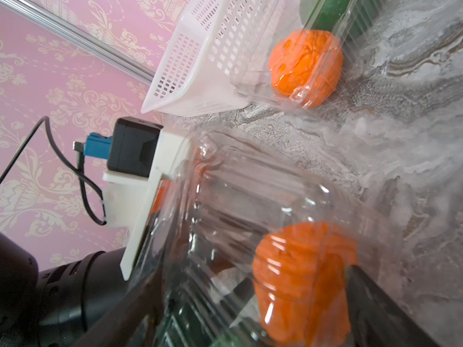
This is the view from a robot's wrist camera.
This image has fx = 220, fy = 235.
**open gripper how much for the bright orange near (308, 48)?
A: 4 inches
B: 3 inches**
B

